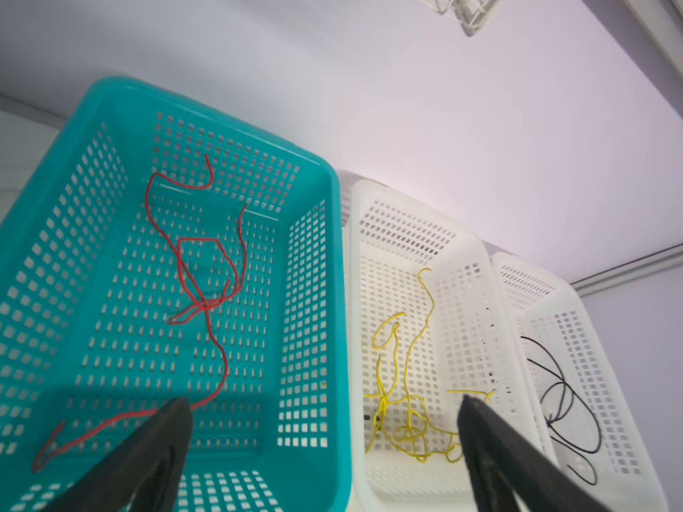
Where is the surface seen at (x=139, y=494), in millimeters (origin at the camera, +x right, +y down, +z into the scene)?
(-56, 62, 78)

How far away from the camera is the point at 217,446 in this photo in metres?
0.272

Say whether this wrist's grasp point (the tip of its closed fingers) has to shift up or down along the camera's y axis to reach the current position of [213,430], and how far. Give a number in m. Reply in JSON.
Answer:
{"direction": "down", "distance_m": 0.108}

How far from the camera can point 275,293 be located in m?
0.368

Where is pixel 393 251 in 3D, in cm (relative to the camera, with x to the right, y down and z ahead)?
(8.8, -0.8, 49.9)

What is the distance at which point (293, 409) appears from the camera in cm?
28.4

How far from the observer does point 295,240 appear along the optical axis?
38.5 cm

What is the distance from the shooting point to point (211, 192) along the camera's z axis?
369 mm

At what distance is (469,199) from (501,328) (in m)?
0.194

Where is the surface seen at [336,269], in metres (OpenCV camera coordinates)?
(-0.006, 0.012, 0.304)

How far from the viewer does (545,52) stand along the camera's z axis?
11.98 inches

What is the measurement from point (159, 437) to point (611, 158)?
57.7 centimetres

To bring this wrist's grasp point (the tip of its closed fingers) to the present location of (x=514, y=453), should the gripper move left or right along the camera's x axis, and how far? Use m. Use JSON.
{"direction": "right", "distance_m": 0.049}

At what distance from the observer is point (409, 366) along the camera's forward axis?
0.431 metres

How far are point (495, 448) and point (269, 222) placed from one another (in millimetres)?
370

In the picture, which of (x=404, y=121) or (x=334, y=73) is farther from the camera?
(x=404, y=121)

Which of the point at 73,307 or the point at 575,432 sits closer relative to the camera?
the point at 73,307

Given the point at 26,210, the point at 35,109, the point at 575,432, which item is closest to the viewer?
the point at 26,210

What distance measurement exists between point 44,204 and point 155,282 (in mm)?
123

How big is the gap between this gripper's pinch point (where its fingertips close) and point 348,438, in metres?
0.169

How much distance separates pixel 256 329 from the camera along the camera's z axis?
1.108ft

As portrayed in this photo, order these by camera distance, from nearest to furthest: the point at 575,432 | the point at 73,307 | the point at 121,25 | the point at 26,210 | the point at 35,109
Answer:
the point at 26,210 → the point at 73,307 → the point at 121,25 → the point at 35,109 → the point at 575,432

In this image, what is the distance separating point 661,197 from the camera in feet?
1.626

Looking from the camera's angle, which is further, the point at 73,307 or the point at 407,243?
the point at 407,243

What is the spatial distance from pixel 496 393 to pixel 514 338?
7.6 cm

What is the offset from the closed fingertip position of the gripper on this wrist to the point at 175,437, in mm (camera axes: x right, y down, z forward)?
(-43, 0, -12)

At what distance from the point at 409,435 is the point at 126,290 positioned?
0.371m
